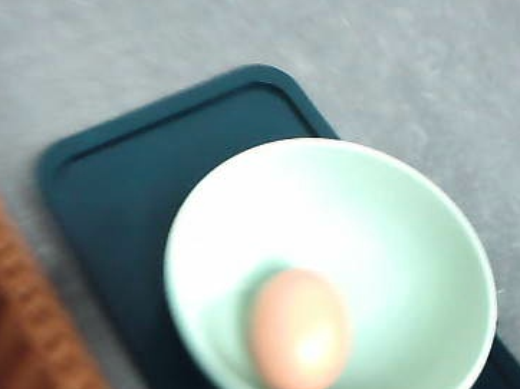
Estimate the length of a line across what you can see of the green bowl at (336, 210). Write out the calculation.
True size: about 14.1 cm
Edges: (165, 287), (494, 287)
Size in pixels = 494 - 165 = 329 px
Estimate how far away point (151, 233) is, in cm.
33.8
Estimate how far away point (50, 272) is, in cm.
32.5
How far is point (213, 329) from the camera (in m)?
0.313
